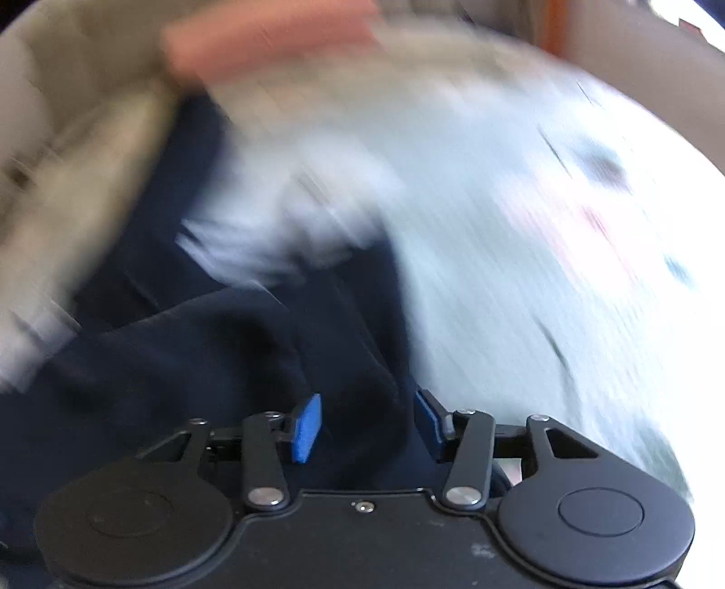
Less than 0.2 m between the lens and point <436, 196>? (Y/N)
N.
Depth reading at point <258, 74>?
It's roughly 0.735 m from the lens.
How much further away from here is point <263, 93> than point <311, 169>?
About 0.242 m.
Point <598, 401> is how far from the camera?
Looks like 0.194 m.
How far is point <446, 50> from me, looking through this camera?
Somewhere near 0.816 m.
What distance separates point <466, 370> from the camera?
About 0.237 m from the camera.
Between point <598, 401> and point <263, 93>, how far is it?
Around 0.843 m.
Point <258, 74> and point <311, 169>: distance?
0.622 m or so.
